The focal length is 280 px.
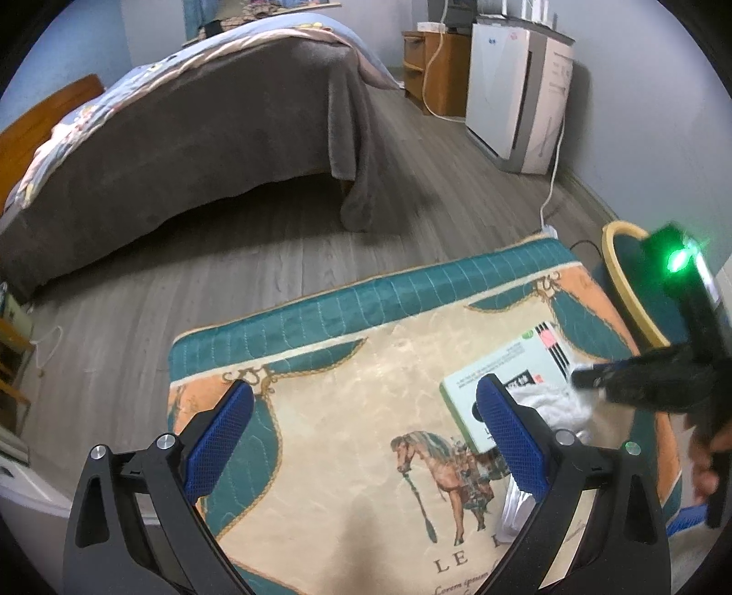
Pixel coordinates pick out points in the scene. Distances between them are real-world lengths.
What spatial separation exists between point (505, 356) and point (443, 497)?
129 mm

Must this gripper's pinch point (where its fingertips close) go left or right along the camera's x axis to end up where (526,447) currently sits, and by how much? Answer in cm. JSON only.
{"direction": "right", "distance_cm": 4.8}

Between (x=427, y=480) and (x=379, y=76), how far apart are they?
0.73 m

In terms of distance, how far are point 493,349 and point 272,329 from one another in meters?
0.21

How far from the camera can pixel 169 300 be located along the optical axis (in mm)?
598

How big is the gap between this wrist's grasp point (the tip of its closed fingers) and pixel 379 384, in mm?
109

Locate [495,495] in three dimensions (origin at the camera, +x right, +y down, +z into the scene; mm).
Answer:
(104, 157, 171)

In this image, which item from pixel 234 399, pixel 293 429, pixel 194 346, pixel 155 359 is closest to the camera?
pixel 234 399

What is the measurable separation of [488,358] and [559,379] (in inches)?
2.85

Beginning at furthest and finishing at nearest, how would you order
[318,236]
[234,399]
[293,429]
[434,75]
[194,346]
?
[434,75] → [318,236] → [194,346] → [293,429] → [234,399]

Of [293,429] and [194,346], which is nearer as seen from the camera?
[293,429]

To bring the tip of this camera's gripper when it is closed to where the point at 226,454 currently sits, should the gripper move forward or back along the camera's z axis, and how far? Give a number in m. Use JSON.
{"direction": "back", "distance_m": 0.051}

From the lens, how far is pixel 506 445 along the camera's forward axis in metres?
0.08

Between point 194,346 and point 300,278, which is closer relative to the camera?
point 194,346

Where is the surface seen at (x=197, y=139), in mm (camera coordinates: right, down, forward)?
(-386, -372, 477)

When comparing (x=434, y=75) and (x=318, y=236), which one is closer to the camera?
(x=318, y=236)

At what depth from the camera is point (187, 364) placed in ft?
0.78

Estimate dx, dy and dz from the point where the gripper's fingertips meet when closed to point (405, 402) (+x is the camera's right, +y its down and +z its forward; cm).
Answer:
(3.3, 4.9, 9.3)

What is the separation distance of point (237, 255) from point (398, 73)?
8.416 feet

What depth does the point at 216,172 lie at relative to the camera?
0.55m

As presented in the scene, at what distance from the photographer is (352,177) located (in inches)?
22.40

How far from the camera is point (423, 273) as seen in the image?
286 millimetres

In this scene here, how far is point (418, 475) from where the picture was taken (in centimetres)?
19.0

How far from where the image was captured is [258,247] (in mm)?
681

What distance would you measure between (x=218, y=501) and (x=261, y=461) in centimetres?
5.9

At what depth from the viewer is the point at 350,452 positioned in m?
0.20

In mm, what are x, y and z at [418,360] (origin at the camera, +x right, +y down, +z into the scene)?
(46, 51, 243)
